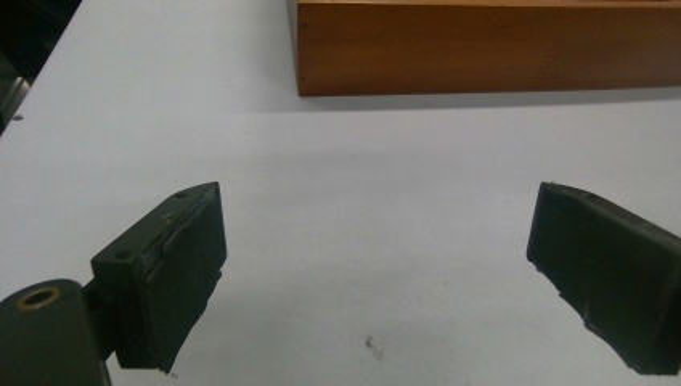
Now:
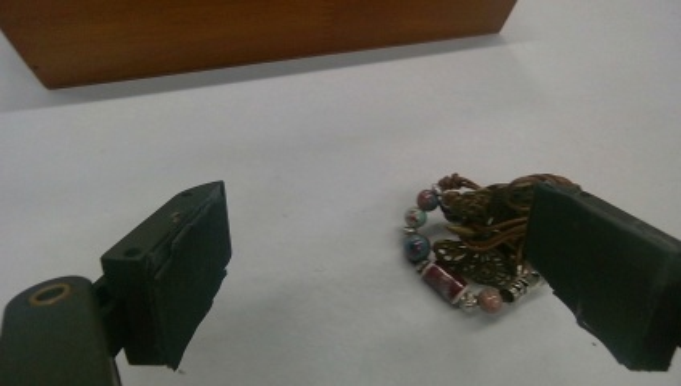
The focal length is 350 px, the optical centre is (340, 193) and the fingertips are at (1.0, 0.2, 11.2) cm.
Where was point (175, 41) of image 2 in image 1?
[415, 67]
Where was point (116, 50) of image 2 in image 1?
[366, 70]
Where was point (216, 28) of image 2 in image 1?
[452, 59]
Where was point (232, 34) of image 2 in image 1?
[462, 66]
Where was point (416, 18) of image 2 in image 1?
[624, 66]
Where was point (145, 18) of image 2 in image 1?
[403, 46]
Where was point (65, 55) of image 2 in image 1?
[327, 71]
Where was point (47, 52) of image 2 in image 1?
[316, 66]
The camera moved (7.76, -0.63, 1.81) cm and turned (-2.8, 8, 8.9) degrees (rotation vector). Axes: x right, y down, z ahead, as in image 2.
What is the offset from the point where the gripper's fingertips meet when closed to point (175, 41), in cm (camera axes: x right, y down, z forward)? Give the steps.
Same point in image 1: (415, 67)
Lens distortion: small
With the camera's turn undone = (415, 67) rotated by (2.8, -8, -8.9) degrees = (345, 43)
Shift in x = 345 - 175 = 170 px
Pixels from centre = 345 - 340 = 5 px
Depth = (focal length * move right - pixels from centre * move ahead) / shift = (350 * 7.76 - 5 * 1.81) / 170 = (2716 - 9.05) / 170 = 2706.95 / 170 = 15.9 cm
Right of the camera = (x - centre x) * depth / focal length = (175 - 340) * 15.9 / 350 = -7.5 cm
Down from the camera = (y - centre y) * depth / focal length = (41 - 193) * 15.9 / 350 = -6.9 cm
Offset = (right, down, depth) - fingertips = (-7.5, -6.9, 15.9) - (1.0, 0.2, 11.2) = (-8.5, -7.1, 4.7) cm
Between the fingers? no
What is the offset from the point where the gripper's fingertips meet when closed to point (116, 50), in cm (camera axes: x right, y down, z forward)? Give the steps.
Same point in image 1: (366, 70)
Lens distortion: small
With the camera's turn undone = (366, 70) rotated by (2.8, -8, -8.9) degrees = (296, 51)
Shift in x = 296 - 116 = 180 px
Pixels from centre = 296 - 340 = -44 px
Depth = (focal length * move right - pixels from centre * move ahead) / shift = (350 * 7.76 - (-44) * 1.81) / 180 = (2716 - (-79.64)) / 180 = 2795.64 / 180 = 15.5 cm
Right of the camera = (x - centre x) * depth / focal length = (116 - 340) * 15.5 / 350 = -9.9 cm
Down from the camera = (y - centre y) * depth / focal length = (50 - 193) * 15.5 / 350 = -6.3 cm
Offset = (right, down, depth) - fingertips = (-9.9, -6.3, 15.5) - (1.0, 0.2, 11.2) = (-10.9, -6.5, 4.3) cm
Between the fingers? no
